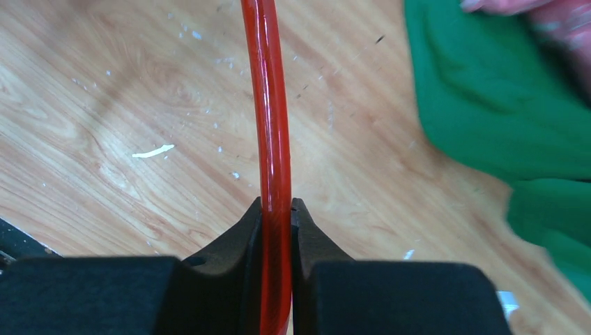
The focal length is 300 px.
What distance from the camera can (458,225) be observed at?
0.318 m

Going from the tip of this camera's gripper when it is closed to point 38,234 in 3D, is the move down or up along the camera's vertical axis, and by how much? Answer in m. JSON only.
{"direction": "down", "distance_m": 0.035}

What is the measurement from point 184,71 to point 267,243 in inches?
7.81

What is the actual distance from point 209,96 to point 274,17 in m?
0.159

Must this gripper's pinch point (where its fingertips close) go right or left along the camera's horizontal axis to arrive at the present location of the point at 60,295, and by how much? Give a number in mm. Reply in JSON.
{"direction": "left", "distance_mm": 18}

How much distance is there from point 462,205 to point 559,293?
0.173 meters

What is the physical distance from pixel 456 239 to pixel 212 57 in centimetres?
30.6

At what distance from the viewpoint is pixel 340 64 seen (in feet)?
0.937

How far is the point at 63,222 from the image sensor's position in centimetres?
24.0

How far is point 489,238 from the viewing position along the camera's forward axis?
1.073ft

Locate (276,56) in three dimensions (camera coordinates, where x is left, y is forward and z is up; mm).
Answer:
(6, 115, 42)

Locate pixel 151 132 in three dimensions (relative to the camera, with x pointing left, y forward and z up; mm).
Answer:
(119, 252, 28)

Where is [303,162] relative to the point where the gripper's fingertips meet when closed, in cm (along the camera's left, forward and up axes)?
(-1.6, 13.1, 2.2)

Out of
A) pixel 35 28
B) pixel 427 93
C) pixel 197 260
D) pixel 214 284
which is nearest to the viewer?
pixel 214 284

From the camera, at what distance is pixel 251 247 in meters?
0.086

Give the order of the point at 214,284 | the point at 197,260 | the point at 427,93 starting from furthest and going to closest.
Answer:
the point at 427,93 > the point at 197,260 > the point at 214,284

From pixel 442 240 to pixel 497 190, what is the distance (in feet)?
0.284

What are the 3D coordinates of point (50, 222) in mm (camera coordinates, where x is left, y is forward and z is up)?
(194, 238, -46)

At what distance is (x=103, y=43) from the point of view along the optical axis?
0.243 m

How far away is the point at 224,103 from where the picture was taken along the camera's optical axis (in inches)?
10.40

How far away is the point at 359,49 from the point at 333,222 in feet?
0.556

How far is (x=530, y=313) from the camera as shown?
0.341 metres

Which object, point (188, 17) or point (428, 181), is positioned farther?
point (428, 181)

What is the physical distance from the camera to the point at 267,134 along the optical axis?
0.377 feet

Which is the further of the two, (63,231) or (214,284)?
(63,231)

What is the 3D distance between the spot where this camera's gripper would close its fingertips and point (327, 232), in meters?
0.150

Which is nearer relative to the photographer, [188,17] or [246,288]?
[246,288]
